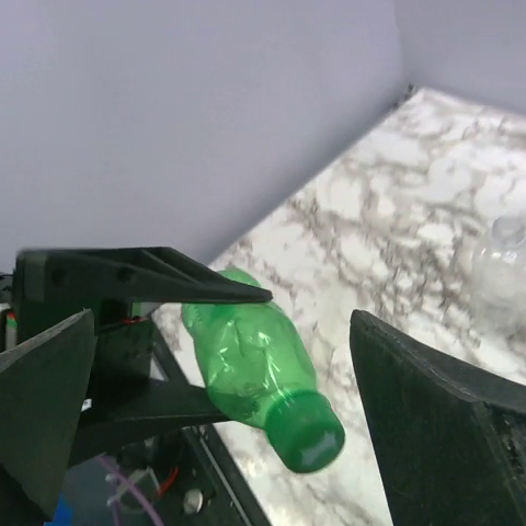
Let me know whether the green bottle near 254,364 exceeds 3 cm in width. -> Yep.
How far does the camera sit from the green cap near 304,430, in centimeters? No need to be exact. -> Roughly 17 cm.
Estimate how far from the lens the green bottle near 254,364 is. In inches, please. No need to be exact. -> Roughly 8 in.
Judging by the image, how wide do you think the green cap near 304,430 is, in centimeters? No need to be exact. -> Roughly 3 cm.
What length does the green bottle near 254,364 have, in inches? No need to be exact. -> Roughly 4 in.
